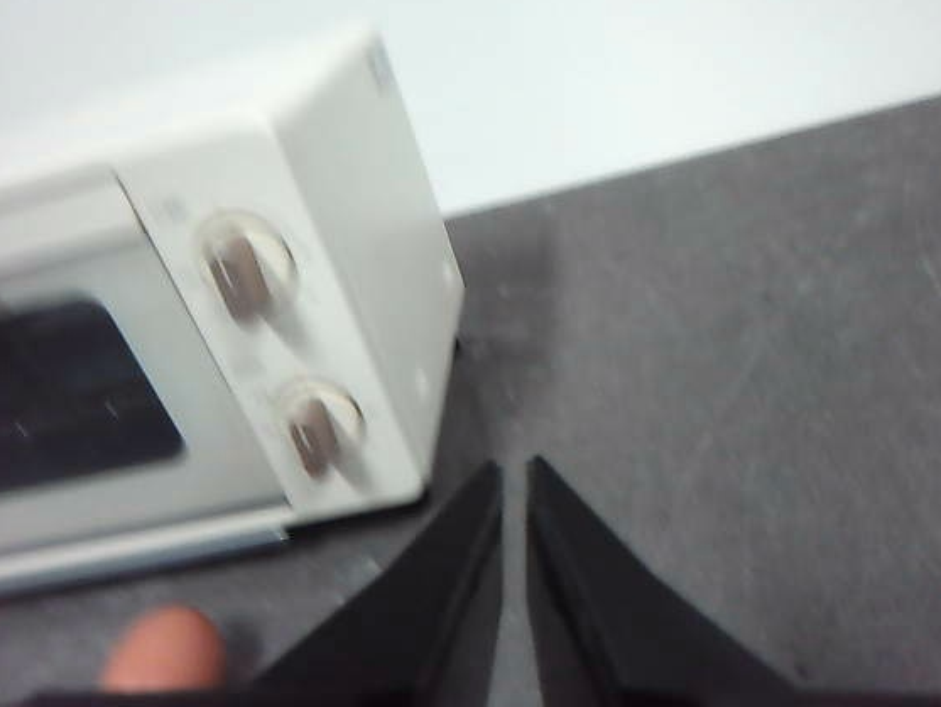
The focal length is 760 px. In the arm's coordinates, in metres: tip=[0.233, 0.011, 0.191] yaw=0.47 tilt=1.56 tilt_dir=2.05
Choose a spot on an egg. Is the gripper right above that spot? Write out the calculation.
Egg: at (163, 652)
Spot straight below the gripper: below the image
Gap right in the image ≈ -0.179 m
Gap up in the image ≈ 0.120 m
Image right, in the arm's axes = (cos(yaw), sin(yaw)) = (cos(0.47), sin(0.47)) = (0.892, 0.453)
Image up, in the arm's axes = (-sin(yaw), cos(yaw)) = (-0.453, 0.892)
Move = gap right × image right + gap up × image up = -0.179 × (0.892, 0.453) + 0.120 × (-0.453, 0.892) = (-0.214, 0.026) m
New position = tip + move = (0.233, 0.011) + (-0.214, 0.026) = (0.019, 0.037) m
Length of the move = √((-0.214)² + 0.026²) = 0.216 m
Lined up (within 0.02 m)? 0.216 ≥ 0.02, so no
